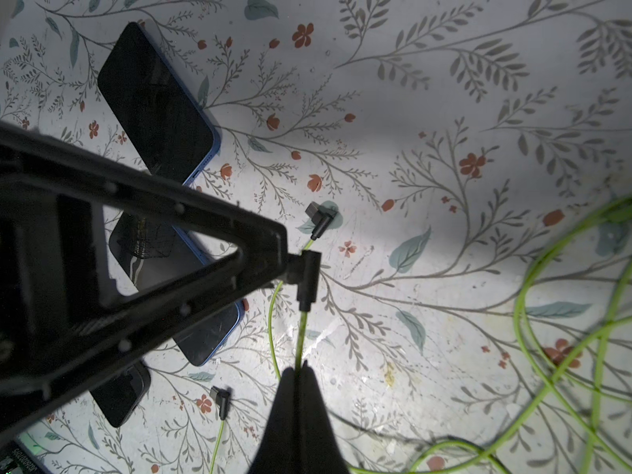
Operator: Which one's further back, the plug at column 307, row 279 or the spot at column 577, row 256? Format: JSON
Robot: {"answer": "spot at column 577, row 256"}
Operator: closest to cam between the spot at column 231, row 424 and the spot at column 38, row 181? Format: JSON
Robot: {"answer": "spot at column 38, row 181"}
Operator: whats closer to the camera the spot at column 414, row 330 or the spot at column 184, row 224
Format: JSON
Robot: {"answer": "spot at column 184, row 224"}
Operator: Measure how far the plug at column 307, row 279 and the spot at column 38, row 181 are from each other. I need it in millimetres. Format: JSON
Robot: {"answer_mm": 69}
Operator: So is the spot at column 370, row 177 further from the camera than 300 millimetres, would you say? Format: JSON
Robot: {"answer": false}
Operator: How far away does the spot at column 91, row 170 sit from the point where this was shot, in millimetres? Format: JSON
Robot: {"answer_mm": 60}
